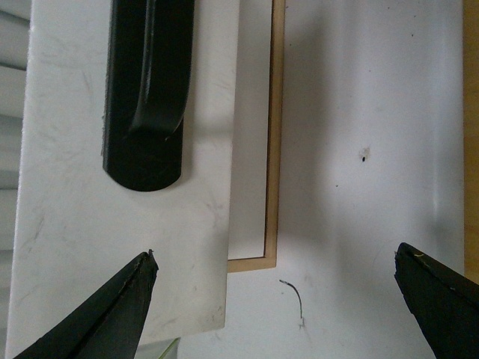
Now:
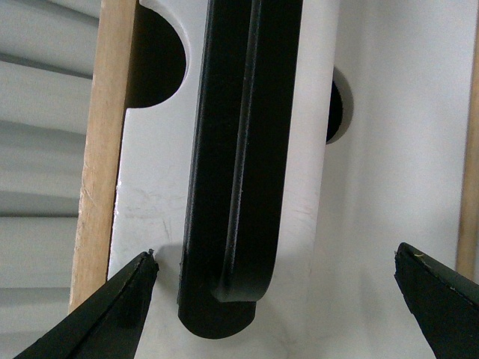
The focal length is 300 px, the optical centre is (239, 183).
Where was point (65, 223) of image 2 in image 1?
[5, 194]
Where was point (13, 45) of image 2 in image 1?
out of view
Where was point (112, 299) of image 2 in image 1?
on the gripper
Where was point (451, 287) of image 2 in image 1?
on the gripper
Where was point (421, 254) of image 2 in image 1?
on the gripper
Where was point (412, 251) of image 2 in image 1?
on the gripper
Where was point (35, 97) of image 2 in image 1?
out of view
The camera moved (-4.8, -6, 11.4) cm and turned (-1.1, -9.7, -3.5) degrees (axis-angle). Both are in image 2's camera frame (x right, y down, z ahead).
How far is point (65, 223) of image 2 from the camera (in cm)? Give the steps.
Same point in image 1: (5, 194)
Lens distortion: small
With the camera's turn undone = (5, 194) rotated by (1.1, 9.7, 3.5) degrees = (78, 176)
Parallax in y = 176 - 223 = -47 px
Pixels from centre = 176 - 183 = -7 px
Depth = (focal length × move down - pixels from centre × move ahead) / parallax = (300 × (-6) - (-7) × 11.4) / (-47) = (-1800 - (-79.8)) / (-47) = -1720.2 / (-47) = 36.6 cm
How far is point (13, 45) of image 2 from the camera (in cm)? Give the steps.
Same point in image 1: out of view, so can't triangulate
Estimated depth ≈ 33.7 cm
